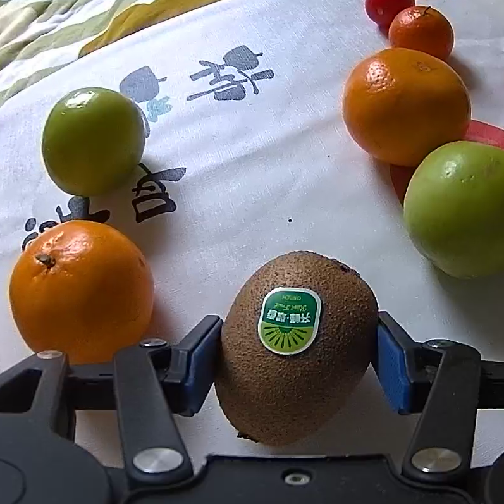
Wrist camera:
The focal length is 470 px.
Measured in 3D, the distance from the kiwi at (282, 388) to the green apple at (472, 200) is 3.4 in.
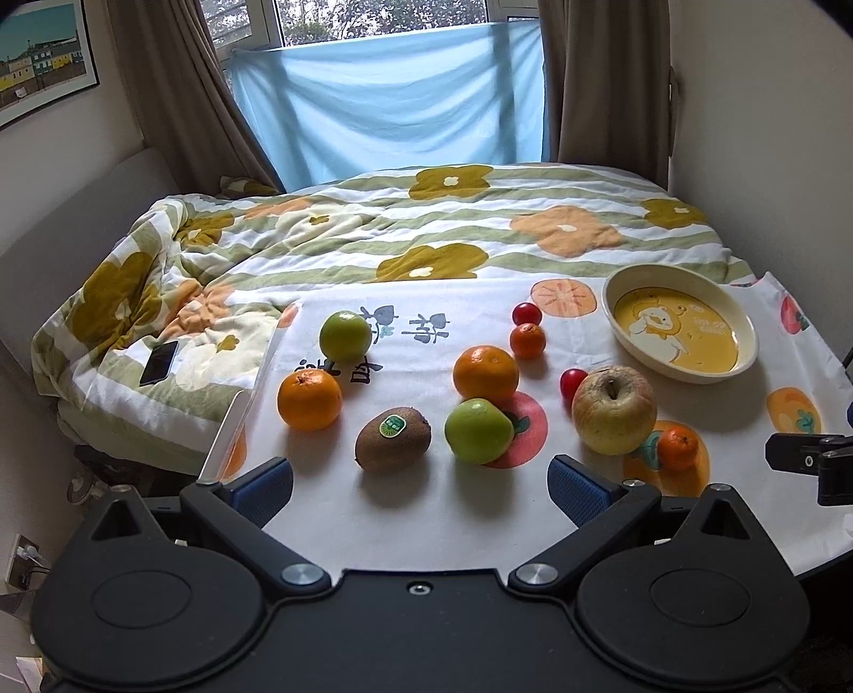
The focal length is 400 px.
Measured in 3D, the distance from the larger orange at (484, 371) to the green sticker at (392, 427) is 3.5 in.
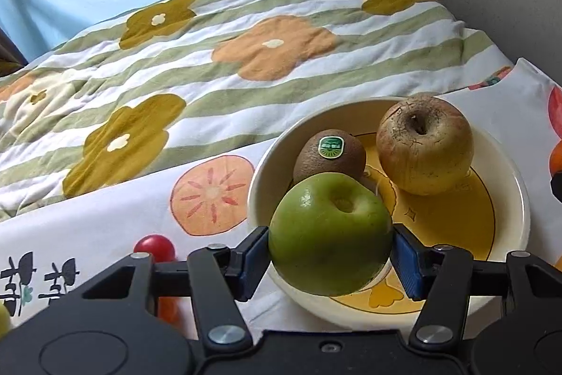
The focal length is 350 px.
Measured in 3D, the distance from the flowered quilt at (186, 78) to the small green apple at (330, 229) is 27.9 in.
